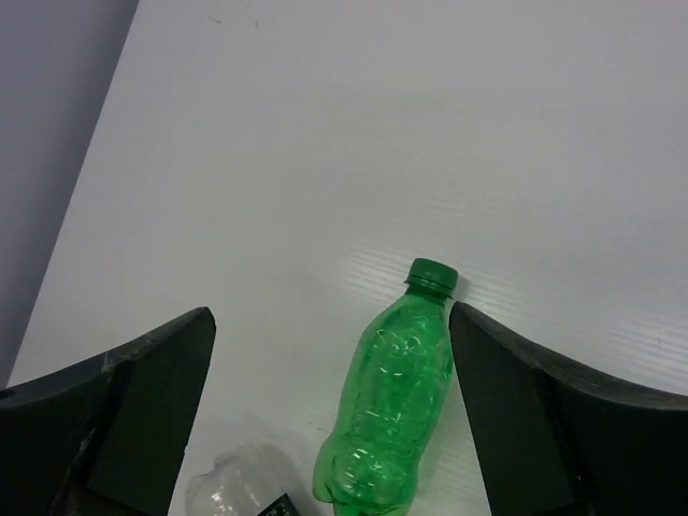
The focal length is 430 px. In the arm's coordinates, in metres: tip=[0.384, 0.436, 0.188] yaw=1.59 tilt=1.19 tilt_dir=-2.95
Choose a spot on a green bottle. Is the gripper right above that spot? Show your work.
Green bottle: pixel (402, 364)
Going straight down, the gripper lands at: (414, 341)
Gap right in the picture ≈ -0.008 m
Gap up in the picture ≈ -0.014 m
Picture right, in the arm's axes = (cos(yaw), sin(yaw)) = (cos(1.59), sin(1.59)) = (-0.019, 1.000)
Picture up, in the arm's axes = (-sin(yaw), cos(yaw)) = (-1.000, -0.019)
Move = gap right × picture right + gap up × picture up = -0.008 × (-0.019, 1.000) + (-0.014) × (-1.000, -0.019) = (0.014, -0.008) m
New position = tip + move = (0.384, 0.436) + (0.014, -0.008) = (0.398, 0.428) m
Distance to move = √(0.014² + (-0.008)²) = 0.016 m
Lined up (within 0.02 m)? 0.016 < 0.02, so yes
